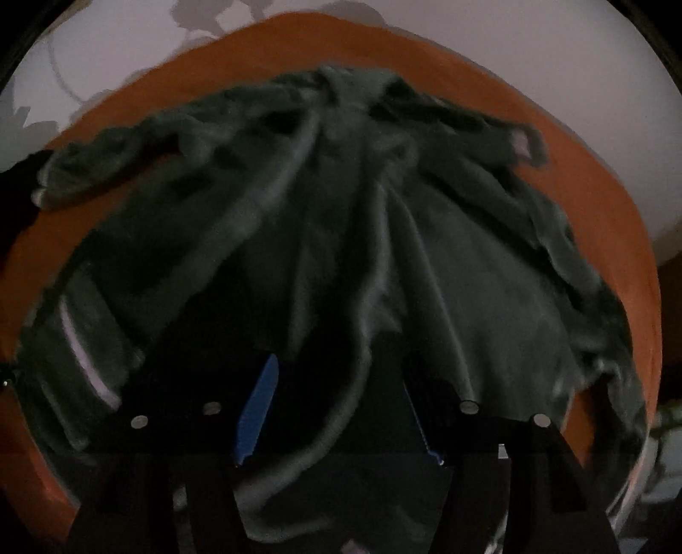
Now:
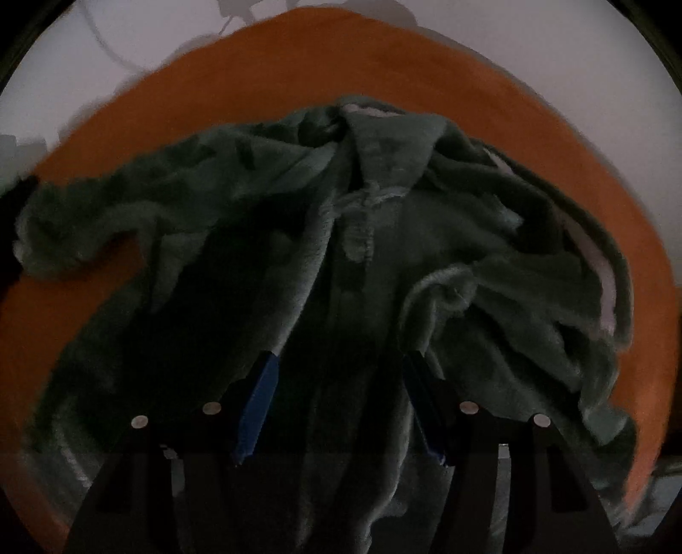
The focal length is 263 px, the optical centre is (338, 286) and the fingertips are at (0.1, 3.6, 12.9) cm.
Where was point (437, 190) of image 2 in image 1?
[391, 118]
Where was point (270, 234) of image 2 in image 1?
[275, 130]
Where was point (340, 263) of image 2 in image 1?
[327, 140]
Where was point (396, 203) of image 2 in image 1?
[359, 112]
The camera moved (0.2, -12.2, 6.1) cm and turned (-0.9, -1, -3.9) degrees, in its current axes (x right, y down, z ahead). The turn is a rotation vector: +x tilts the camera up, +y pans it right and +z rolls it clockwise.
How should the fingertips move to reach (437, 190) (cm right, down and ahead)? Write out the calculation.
Match in image 1: (391, 118)
Lens distortion: too large to triangulate
Estimated depth ≈ 16.5 cm
Right of the camera ≈ 6.9 cm
Down from the camera ≈ -6.7 cm
From the fingertips = (right, down, depth) - fingertips = (6.9, -6.7, 16.5) - (0.1, 3.6, 12.9) = (6.8, -10.3, 3.6) cm
Between the fingers? no
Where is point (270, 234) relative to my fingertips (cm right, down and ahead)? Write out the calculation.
Match in image 1: (275, 130)
Lens distortion: too large to triangulate
Estimated depth ≈ 15.8 cm
Right of the camera ≈ -4.3 cm
Down from the camera ≈ -3.3 cm
From the fingertips = (right, down, depth) - fingertips = (-4.3, -3.3, 15.8) - (0.1, 3.6, 12.9) = (-4.4, -6.9, 2.9) cm
Between the fingers? no
